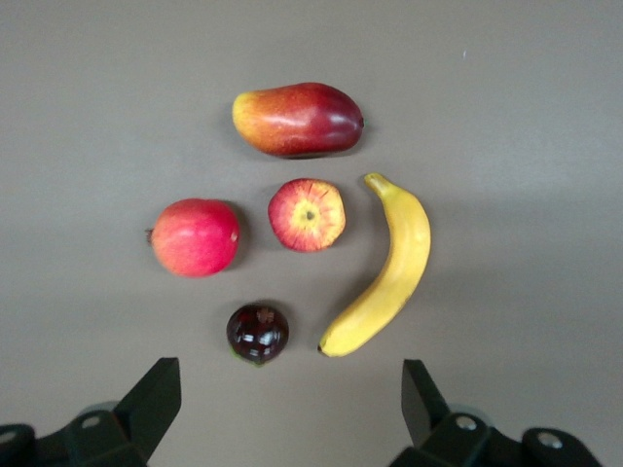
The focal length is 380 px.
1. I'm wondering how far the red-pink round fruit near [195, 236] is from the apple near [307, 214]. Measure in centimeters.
10.0 centimeters or so.
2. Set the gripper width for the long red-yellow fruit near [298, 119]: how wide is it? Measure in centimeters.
Best guess: 6.2 centimeters.
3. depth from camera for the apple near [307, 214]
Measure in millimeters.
About 333 millimeters from the camera.
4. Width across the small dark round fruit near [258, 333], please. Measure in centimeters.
It's about 5.9 centimeters across.
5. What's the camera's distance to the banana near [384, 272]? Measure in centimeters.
37.1 centimeters or so.
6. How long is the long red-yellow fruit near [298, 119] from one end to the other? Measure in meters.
It comes to about 0.117 meters.
